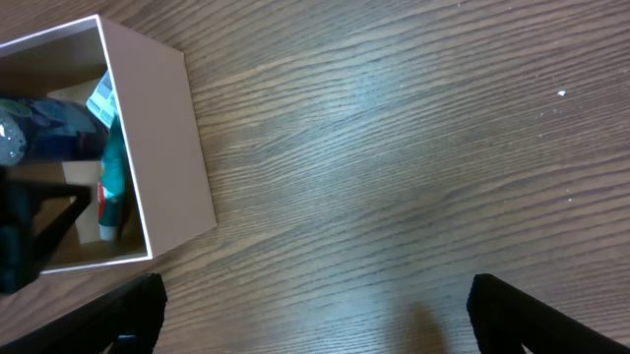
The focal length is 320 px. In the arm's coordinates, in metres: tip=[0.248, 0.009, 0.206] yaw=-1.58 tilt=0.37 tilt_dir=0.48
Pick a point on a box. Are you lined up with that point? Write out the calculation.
Box: at (55, 62)
Going straight down, the gripper lands at: (354, 189)
Offset right in the image: about -0.274 m
Offset up in the image: about 0.117 m
Image right, in the arm's axes = (cos(yaw), sin(yaw)) = (cos(-1.58), sin(-1.58)) = (-0.009, -1.000)
Image up, in the arm's axes = (-sin(yaw), cos(yaw)) = (1.000, -0.009)
Move = offset right * image right + offset up * image up = -0.274 * (-0.009, -1.000) + 0.117 * (1.000, -0.009) = (0.119, 0.273) m
Target = tip + move = (0.248, 0.009) + (0.119, 0.273) = (0.367, 0.282) m
Distance to move = sqrt(0.119^2 + 0.273^2) = 0.298 m
Lined up (within 0.02 m)? 0.298 >= 0.02, so no
